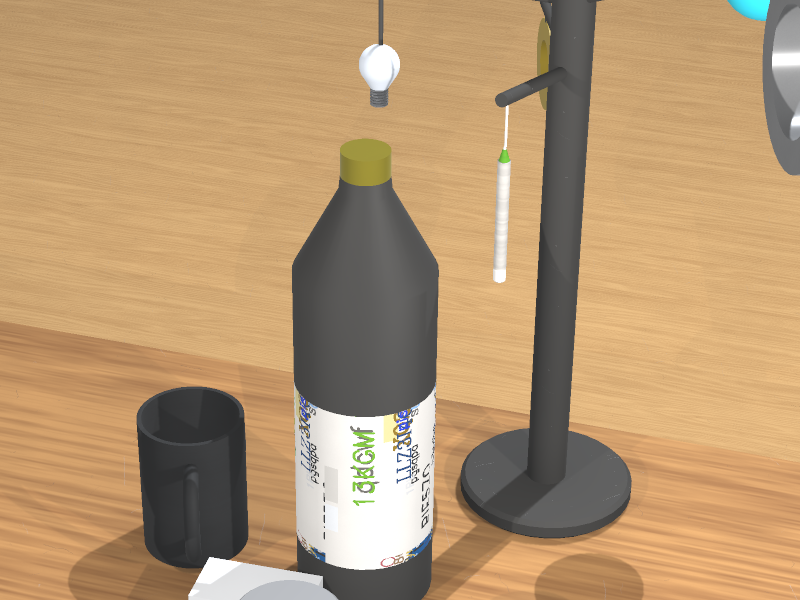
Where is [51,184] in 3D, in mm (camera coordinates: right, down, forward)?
(-561, -186, 3182)

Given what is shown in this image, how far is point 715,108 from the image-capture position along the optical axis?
11.359ft

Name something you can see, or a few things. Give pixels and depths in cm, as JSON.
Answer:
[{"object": "mug", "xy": [193, 475], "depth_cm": 125.0}, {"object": "pen", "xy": [501, 217], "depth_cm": 118.9}]

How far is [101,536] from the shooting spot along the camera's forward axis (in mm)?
1334

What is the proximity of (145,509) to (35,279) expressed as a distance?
5.456ft

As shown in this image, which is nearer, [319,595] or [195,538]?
[319,595]

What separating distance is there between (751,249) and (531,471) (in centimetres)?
172.2

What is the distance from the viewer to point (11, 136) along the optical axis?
333.3cm

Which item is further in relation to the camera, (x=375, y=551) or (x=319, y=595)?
(x=375, y=551)

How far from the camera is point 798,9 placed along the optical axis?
1.108 m

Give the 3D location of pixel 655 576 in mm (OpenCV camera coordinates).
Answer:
(168, 182, 1303)

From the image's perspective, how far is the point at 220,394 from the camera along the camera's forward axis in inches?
51.56

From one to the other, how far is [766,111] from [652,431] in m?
1.474

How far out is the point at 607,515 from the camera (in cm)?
134.2

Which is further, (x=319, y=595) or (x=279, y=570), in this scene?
(x=279, y=570)

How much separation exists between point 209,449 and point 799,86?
0.432m

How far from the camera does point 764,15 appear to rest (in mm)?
1243

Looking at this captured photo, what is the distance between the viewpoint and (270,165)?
3250mm
